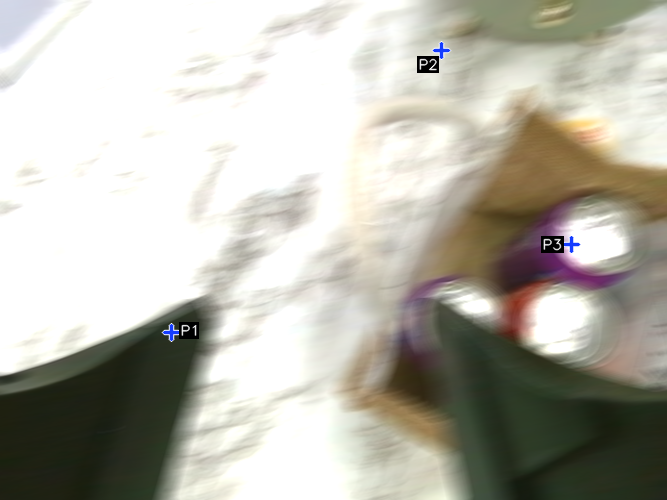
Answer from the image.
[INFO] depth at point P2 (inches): 17.1
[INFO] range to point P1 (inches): 4.4
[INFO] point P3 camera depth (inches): 10.3
